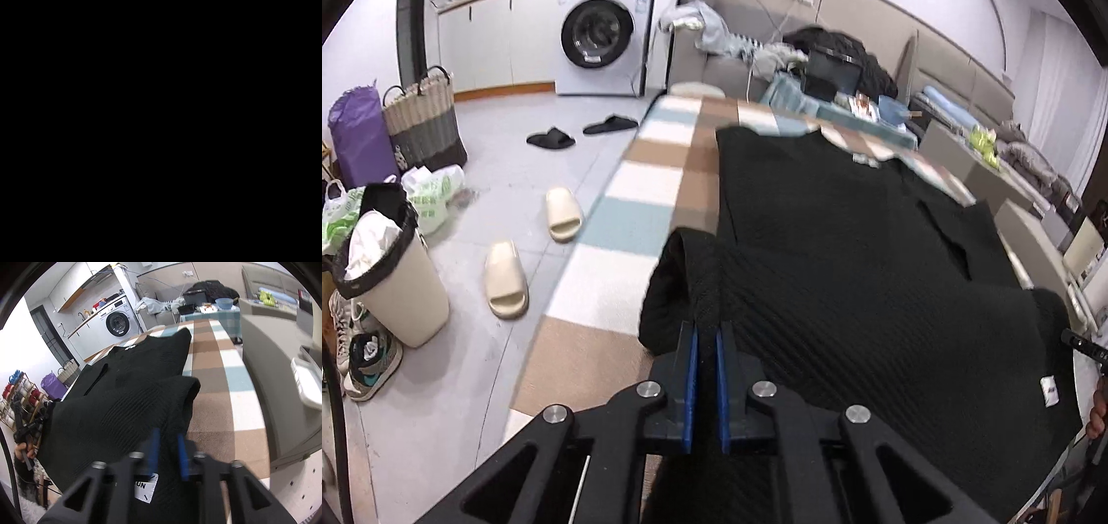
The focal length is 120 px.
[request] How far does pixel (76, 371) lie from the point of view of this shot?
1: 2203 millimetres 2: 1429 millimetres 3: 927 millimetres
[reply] 2
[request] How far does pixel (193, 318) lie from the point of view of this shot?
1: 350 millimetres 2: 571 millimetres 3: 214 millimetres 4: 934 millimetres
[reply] 4
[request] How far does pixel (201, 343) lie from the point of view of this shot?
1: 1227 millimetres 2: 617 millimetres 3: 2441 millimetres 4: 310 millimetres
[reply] 4
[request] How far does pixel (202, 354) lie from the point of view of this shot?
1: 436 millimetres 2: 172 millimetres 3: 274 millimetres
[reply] 3
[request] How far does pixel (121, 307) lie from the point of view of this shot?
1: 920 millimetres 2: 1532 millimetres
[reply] 2
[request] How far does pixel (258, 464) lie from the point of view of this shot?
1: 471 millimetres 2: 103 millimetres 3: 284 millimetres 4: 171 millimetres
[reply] 2
